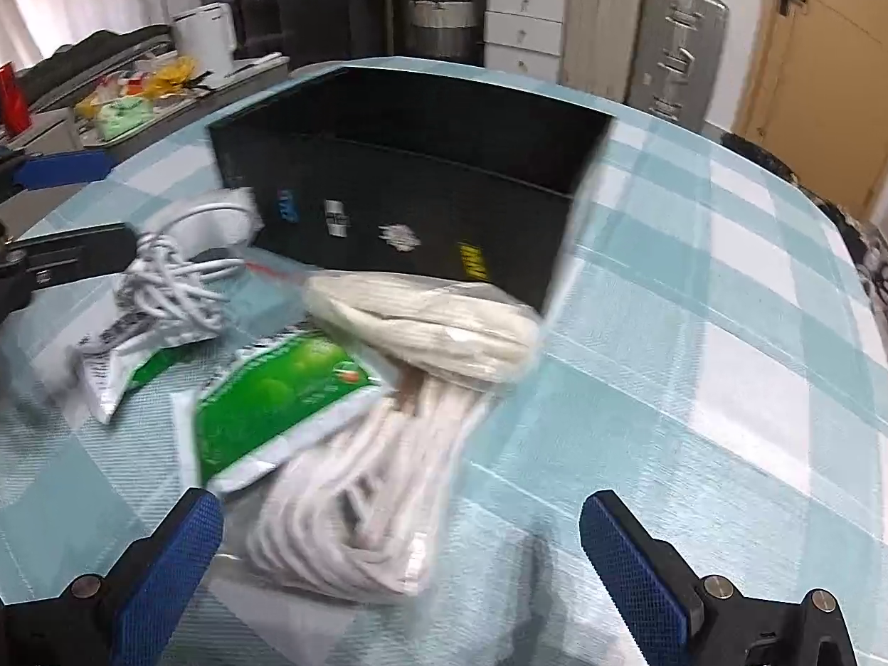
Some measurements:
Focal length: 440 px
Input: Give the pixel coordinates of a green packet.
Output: (282, 399)
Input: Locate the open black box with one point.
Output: (415, 193)
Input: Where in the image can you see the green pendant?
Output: green pendant not found
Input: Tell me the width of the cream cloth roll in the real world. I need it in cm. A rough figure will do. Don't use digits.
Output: three centimetres
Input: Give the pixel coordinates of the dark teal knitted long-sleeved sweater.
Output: dark teal knitted long-sleeved sweater not found
